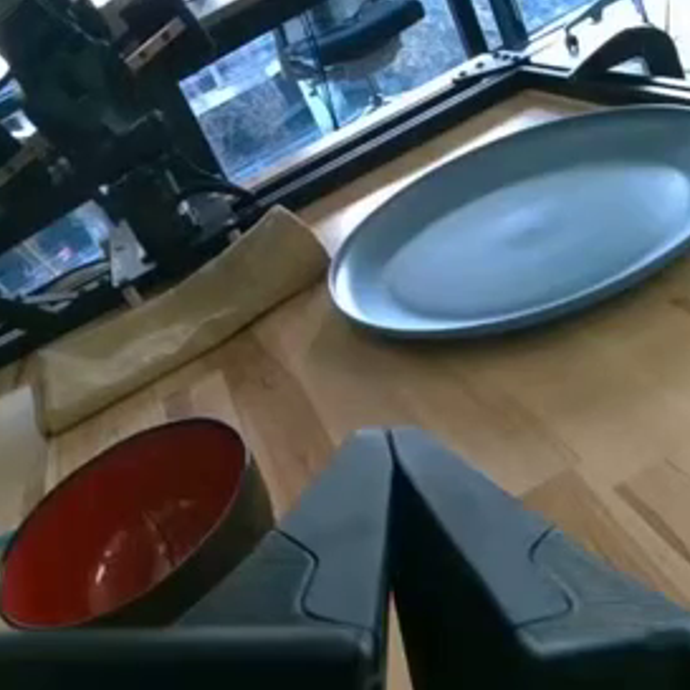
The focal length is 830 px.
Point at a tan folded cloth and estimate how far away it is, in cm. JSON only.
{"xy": [168, 317], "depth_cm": 66.0}
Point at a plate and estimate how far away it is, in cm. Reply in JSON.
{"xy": [542, 226], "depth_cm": 54.6}
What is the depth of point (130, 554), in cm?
35.5
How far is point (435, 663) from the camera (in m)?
0.080
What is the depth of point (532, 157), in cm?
62.6
